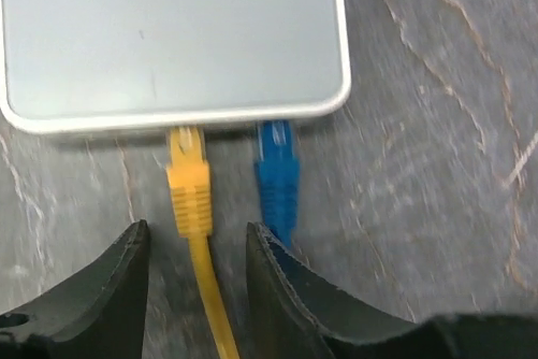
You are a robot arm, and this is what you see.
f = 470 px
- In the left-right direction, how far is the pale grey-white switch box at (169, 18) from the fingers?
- Left: 0.009 meters
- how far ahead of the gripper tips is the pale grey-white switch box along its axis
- 0.042 meters
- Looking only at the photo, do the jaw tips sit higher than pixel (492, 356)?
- Yes
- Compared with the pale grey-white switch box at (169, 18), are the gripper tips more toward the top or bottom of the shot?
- Bottom
